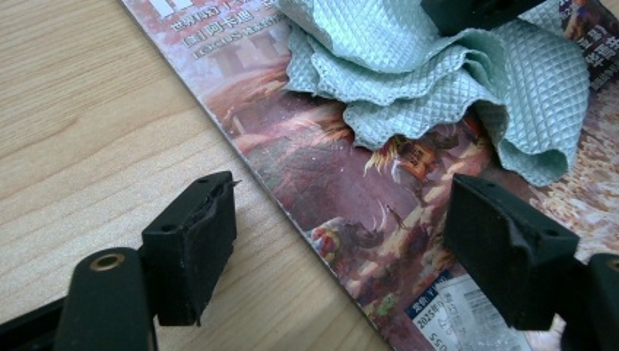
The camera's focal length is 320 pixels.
viewer distance to the cloth @ (438,72): 121 mm.
line length the point at (384,201) to the cloth @ (438,72): 55 mm.
depth of the point at (321,252): 101 mm.
the point at (535,158) depth (from camera): 119 mm.
camera range to the point at (19,193): 102 mm.
the point at (117,179) distance from lens: 108 mm.
the point at (384,201) depth (from camera): 109 mm.
sensor-to-point at (37,268) distance: 94 mm.
